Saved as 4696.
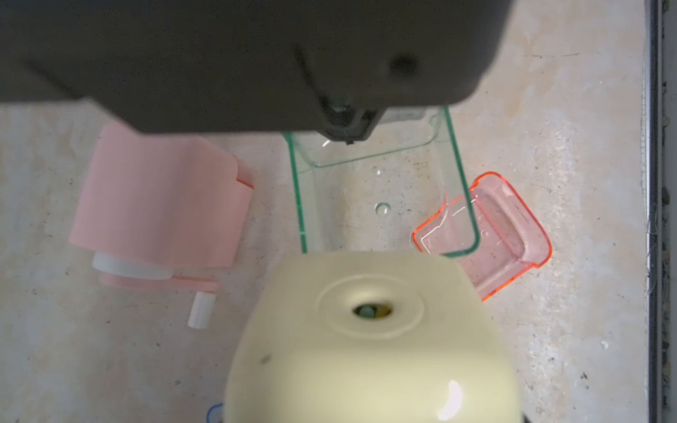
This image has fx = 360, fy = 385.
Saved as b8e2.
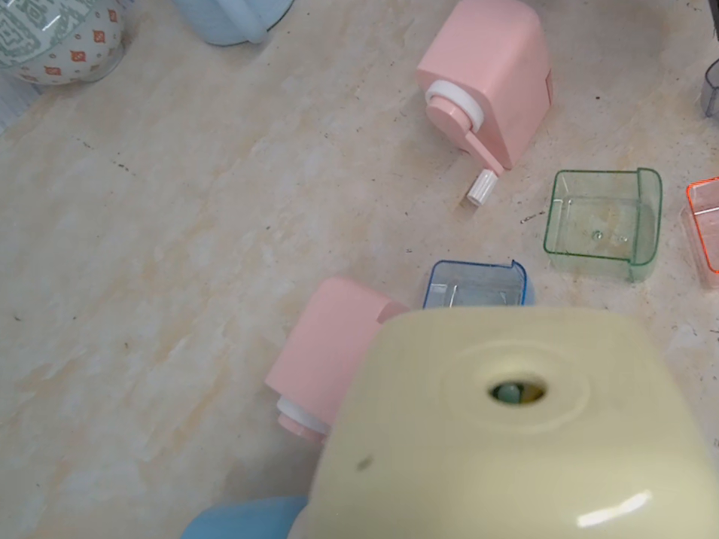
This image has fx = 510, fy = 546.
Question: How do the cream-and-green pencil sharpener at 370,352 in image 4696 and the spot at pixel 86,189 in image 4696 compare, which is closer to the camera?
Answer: That would be the cream-and-green pencil sharpener at 370,352 in image 4696.

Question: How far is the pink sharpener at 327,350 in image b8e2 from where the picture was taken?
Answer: 25.6 cm.

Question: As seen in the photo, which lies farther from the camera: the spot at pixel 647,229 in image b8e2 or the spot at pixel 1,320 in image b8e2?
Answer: That's the spot at pixel 1,320 in image b8e2.

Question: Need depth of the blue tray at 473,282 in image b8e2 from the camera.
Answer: It's 28.6 cm away.

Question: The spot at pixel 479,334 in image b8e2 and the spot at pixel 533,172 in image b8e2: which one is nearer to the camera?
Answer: The spot at pixel 479,334 in image b8e2, by the look of it.

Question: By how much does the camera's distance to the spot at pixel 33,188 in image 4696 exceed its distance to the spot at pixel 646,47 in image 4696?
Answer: It's 5.1 cm farther away.

